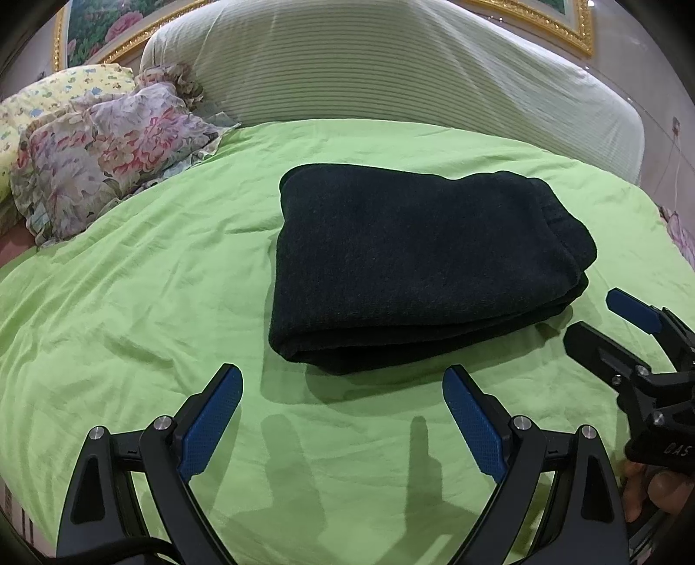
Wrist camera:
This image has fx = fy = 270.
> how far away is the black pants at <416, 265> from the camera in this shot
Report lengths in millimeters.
~136 millimeters
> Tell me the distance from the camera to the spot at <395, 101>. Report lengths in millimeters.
~426 millimeters
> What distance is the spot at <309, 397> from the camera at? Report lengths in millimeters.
~140 millimeters
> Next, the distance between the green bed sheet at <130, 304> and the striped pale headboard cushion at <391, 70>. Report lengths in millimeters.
~555 millimeters
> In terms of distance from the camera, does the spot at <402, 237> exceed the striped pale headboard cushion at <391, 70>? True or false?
False
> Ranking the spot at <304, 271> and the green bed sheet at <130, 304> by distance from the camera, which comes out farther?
The green bed sheet at <130, 304>
